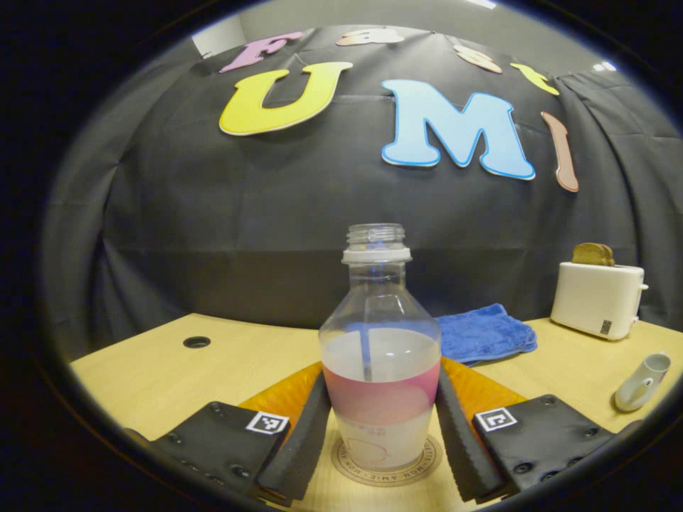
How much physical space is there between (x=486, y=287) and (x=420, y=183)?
0.301m

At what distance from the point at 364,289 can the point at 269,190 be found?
0.416 metres

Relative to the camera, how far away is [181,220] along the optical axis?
45.9 cm

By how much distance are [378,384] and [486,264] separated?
450mm

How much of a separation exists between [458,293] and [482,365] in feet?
0.651

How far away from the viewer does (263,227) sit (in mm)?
449

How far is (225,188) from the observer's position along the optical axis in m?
0.450

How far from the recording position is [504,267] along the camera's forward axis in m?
0.416

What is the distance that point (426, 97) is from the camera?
1.340 feet

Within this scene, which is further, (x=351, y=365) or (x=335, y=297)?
(x=335, y=297)

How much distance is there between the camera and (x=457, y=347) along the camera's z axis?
0.996ft

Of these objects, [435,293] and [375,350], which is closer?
[375,350]

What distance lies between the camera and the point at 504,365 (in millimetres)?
255

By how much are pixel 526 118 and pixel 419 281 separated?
66.8 cm

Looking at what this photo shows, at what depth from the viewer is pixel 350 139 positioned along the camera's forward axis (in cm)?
42.9

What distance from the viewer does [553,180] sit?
1.275ft

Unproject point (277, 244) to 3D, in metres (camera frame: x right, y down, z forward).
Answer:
(-0.132, -0.025, 0.449)

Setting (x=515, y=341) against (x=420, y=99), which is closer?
(x=515, y=341)

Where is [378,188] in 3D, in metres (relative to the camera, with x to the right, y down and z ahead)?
(0.071, -0.154, 0.429)

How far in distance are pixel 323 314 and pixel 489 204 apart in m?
0.456

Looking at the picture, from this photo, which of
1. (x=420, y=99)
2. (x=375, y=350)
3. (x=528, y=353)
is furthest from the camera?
(x=420, y=99)

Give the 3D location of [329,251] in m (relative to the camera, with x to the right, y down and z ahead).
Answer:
(-0.023, -0.010, 0.443)

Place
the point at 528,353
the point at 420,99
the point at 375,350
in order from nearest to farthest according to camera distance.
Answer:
the point at 375,350
the point at 528,353
the point at 420,99
